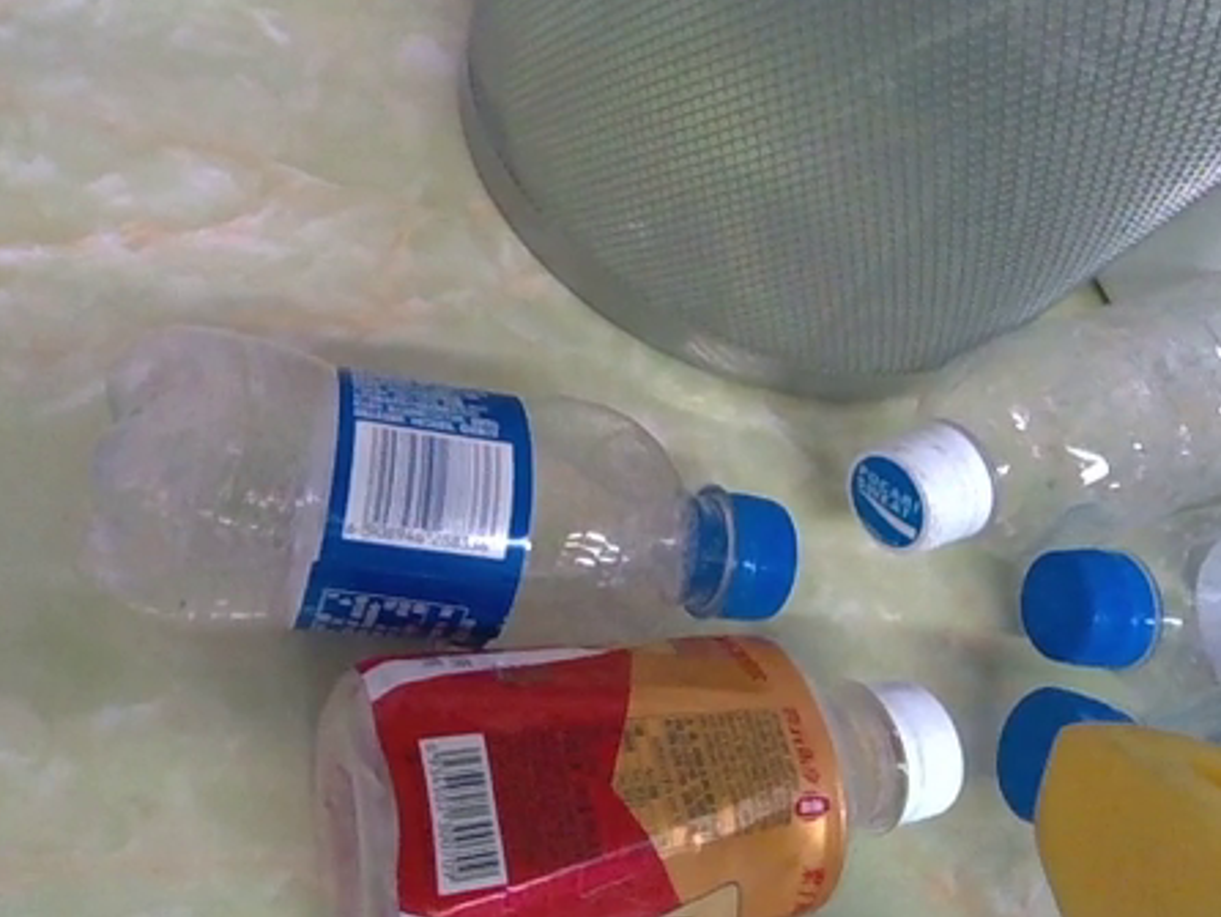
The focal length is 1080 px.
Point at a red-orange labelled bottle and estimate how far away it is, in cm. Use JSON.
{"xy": [603, 814], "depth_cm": 18.8}
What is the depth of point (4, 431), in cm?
25.6
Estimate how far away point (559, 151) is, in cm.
29.6
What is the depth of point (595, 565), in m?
0.226
